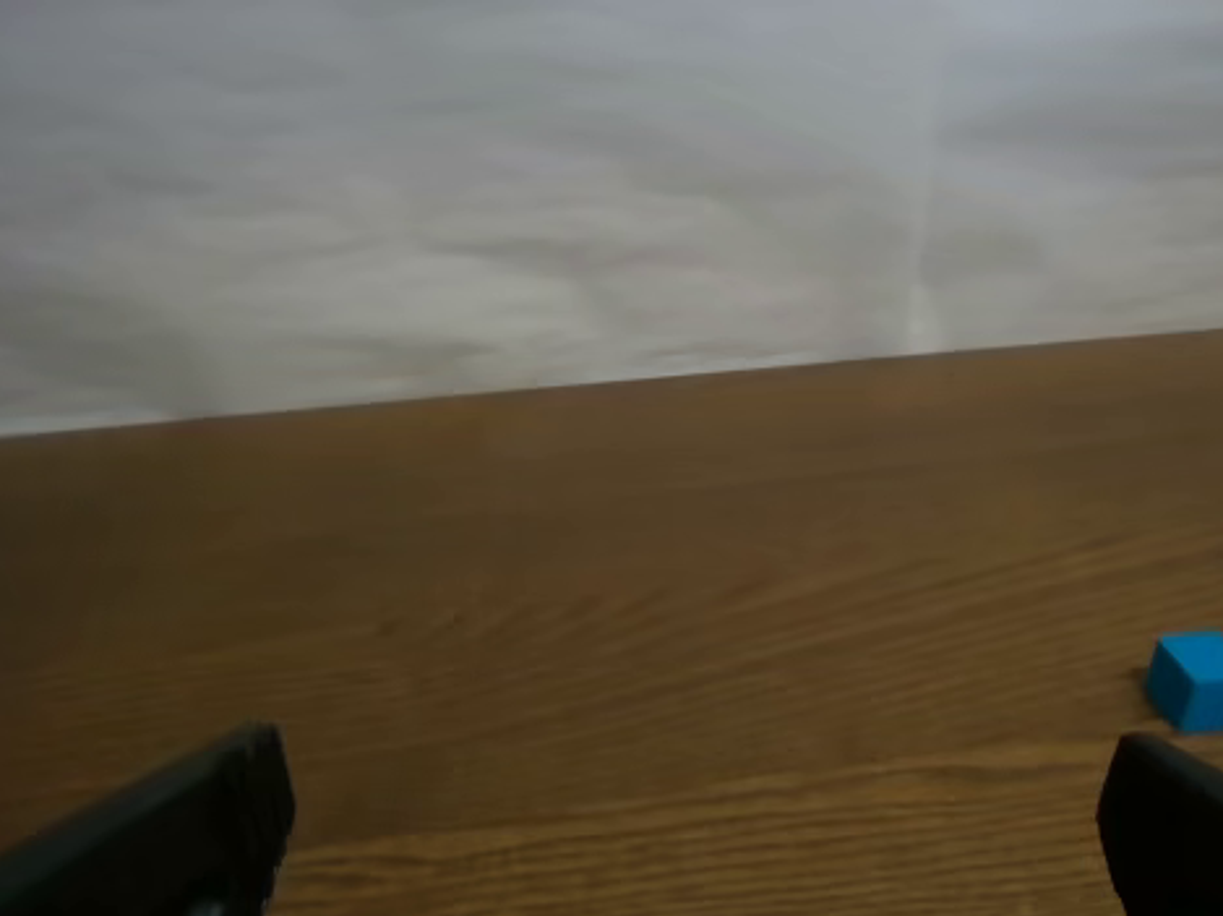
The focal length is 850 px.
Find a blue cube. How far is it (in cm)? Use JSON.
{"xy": [1200, 682], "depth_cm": 31.4}
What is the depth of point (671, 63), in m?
0.54
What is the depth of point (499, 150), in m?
0.56
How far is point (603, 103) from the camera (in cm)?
55.1
